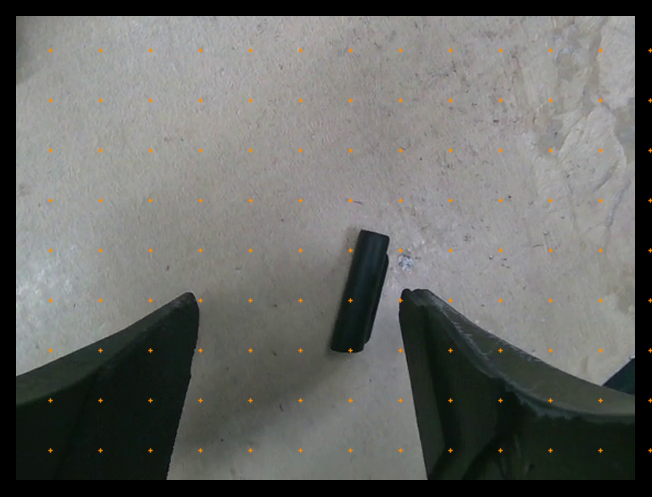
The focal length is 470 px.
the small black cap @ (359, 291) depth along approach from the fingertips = 0.4 in
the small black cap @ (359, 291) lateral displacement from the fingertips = right 0.7 in
